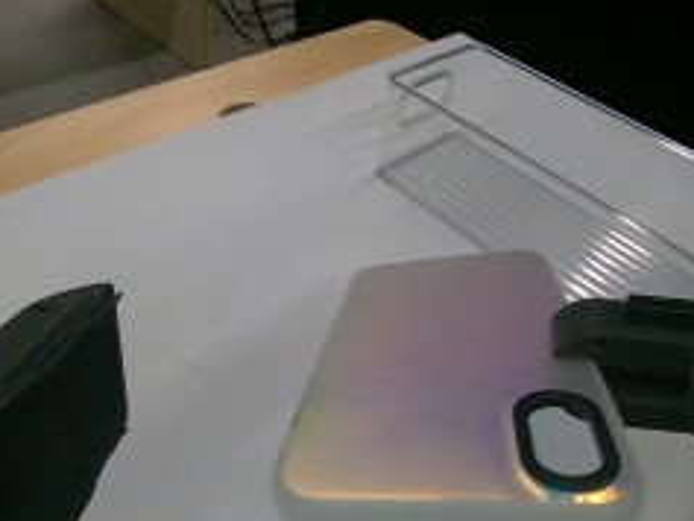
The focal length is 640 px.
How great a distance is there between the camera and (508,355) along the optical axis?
0.172 meters

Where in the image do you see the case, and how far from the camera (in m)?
[455,396], 0.155 m

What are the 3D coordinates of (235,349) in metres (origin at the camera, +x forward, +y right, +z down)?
(0.322, -0.057, 0.046)

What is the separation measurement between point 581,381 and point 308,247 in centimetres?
24.7

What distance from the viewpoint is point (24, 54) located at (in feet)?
5.575

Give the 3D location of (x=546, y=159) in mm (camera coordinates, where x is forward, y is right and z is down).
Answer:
(487, 151, -77)

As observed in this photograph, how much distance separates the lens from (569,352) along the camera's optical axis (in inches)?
6.39

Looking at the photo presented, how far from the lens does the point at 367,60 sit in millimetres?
618

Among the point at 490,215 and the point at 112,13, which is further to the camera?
the point at 112,13

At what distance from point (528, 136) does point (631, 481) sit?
42.6 cm

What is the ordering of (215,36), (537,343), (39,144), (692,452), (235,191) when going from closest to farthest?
1. (537,343)
2. (692,452)
3. (235,191)
4. (39,144)
5. (215,36)

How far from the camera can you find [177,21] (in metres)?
1.728

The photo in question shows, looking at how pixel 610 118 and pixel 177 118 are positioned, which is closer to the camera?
pixel 177 118

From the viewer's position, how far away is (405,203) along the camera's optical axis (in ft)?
1.401

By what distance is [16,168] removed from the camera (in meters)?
0.433

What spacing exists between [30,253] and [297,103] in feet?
0.774

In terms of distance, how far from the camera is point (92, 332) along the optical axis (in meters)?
0.084
